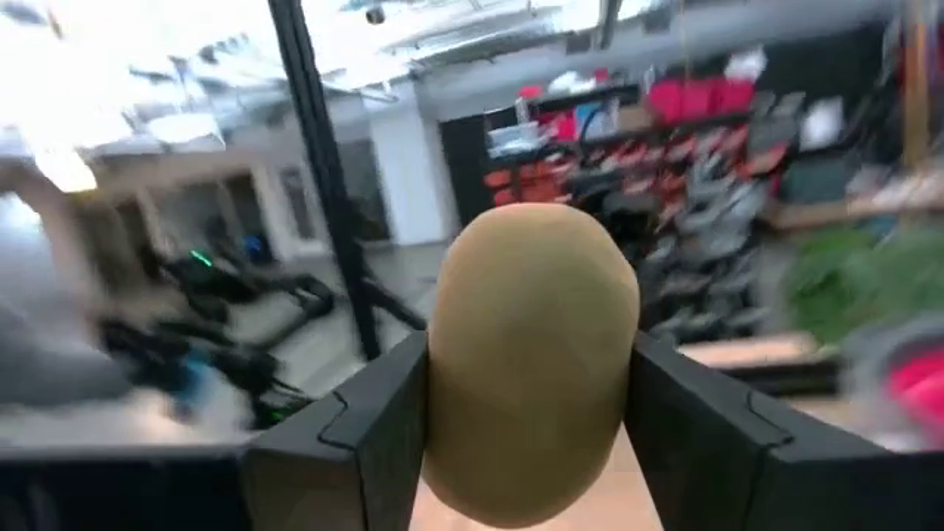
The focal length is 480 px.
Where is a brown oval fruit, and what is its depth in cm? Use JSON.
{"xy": [536, 314], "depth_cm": 8.4}
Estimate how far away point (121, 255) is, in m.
4.079
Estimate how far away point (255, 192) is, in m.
4.578
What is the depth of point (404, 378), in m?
0.080
